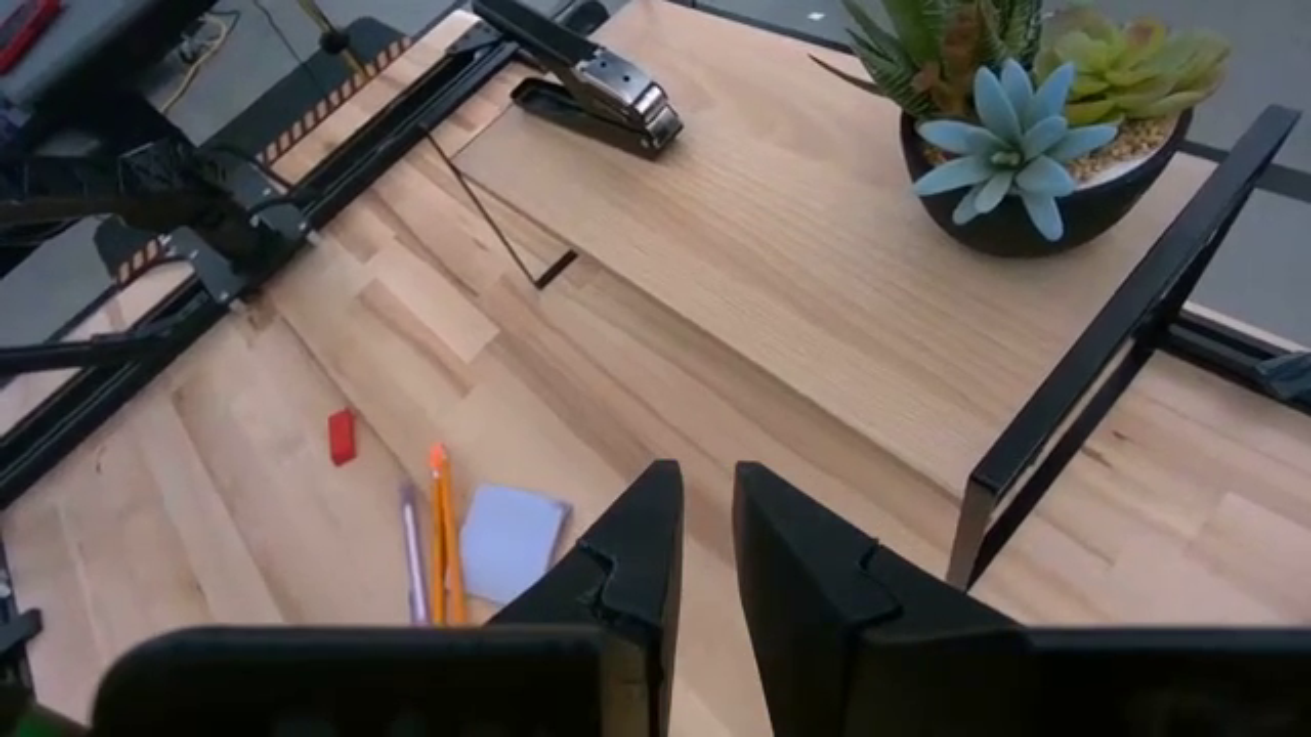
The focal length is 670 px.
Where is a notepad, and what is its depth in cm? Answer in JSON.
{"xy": [513, 529], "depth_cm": 46.7}
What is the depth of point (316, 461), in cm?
56.5
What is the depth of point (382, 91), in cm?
83.5
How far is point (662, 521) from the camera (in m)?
0.08
